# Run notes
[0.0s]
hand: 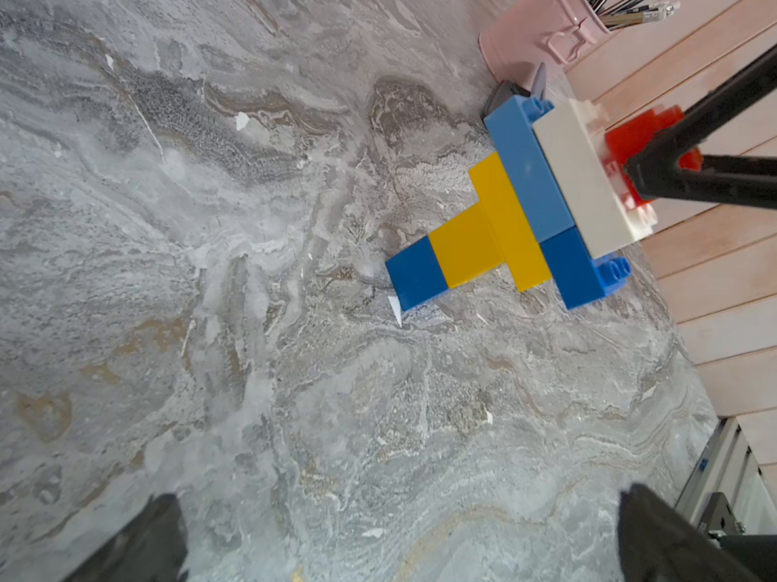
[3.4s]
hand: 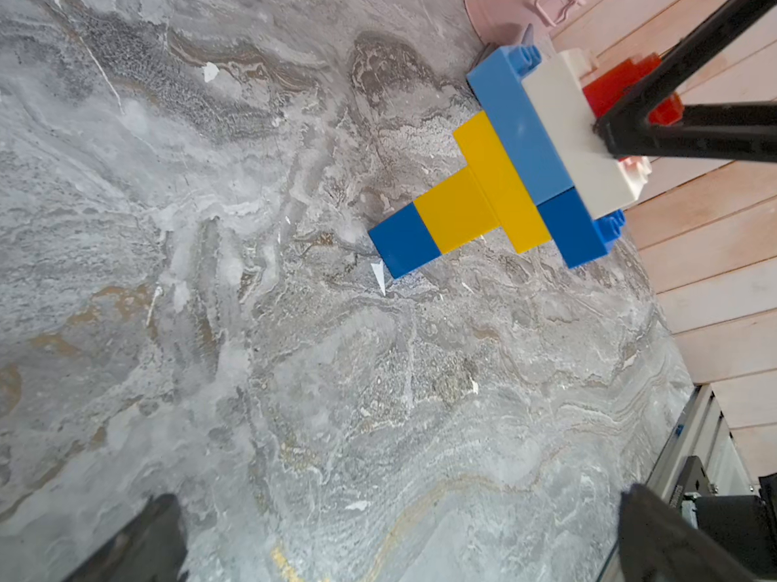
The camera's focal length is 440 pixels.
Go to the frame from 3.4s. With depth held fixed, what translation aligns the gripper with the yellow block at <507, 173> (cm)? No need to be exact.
5 right, 3 up
